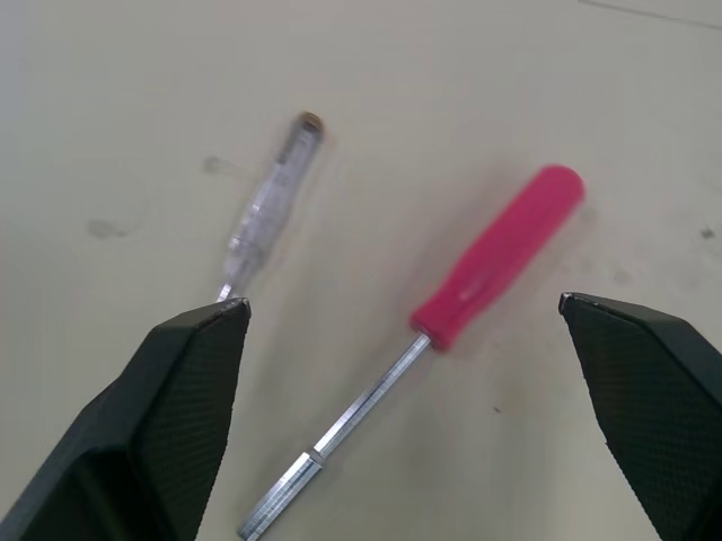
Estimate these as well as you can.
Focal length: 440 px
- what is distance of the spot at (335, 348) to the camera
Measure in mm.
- 163 mm.
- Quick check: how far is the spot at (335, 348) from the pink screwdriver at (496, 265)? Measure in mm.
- 65 mm.
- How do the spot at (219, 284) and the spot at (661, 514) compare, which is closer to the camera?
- The spot at (661, 514).
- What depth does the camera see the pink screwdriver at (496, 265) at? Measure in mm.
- 156 mm.
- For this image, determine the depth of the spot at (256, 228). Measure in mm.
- 180 mm.
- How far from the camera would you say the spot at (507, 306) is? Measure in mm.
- 163 mm.
